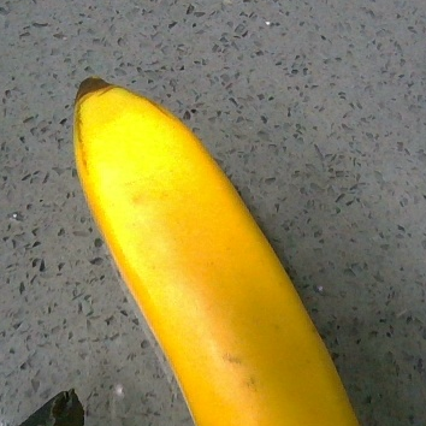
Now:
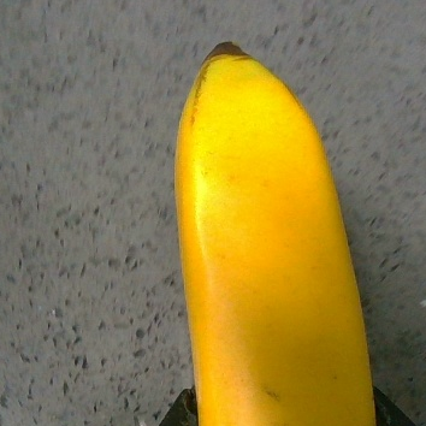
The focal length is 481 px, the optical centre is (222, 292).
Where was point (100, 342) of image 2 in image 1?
[58, 247]
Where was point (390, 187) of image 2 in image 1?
[353, 126]
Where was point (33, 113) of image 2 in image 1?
[5, 18]
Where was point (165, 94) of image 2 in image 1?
[140, 13]
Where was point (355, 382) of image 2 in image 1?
moved
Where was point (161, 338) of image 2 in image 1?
hidden
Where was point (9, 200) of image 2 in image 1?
out of view
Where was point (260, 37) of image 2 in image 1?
out of view
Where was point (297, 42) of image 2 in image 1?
out of view
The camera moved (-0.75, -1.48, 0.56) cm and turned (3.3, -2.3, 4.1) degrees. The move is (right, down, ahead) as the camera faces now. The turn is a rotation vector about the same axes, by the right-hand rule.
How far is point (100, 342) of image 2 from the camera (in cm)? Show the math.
Match in image 1: (58, 247)
Lens distortion: small
Corrected for the turn = (58, 247) rotated by (-3.3, 2.3, -4.1) degrees = (78, 286)
Parallax in y = 286 - 342 = -56 px
Pixels from centre = 286 - 292 = -6 px
Depth = (focal length × move down - pixels from centre × move ahead) / parallax = (481 × (-1.48) - (-6) × 0.56) / (-56) = (-711.88 - (-3.36)) / (-56) = -708.52 / (-56) = 12.7 cm
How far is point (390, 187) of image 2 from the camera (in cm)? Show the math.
Match in image 1: (353, 126)
Lens distortion: small
Corrected for the turn = (353, 126) rotated by (-3.3, 2.3, -4.1) degrees = (360, 145)
Parallax in y = 145 - 187 = -42 px
Pixels from centre = 145 - 292 = -147 px
Depth = (focal length × move down - pixels from centre × move ahead) / parallax = (481 × (-1.48) - (-147) × 0.56) / (-42) = (-711.88 - (-82.32)) / (-42) = -629.56 / (-42) = 15.0 cm
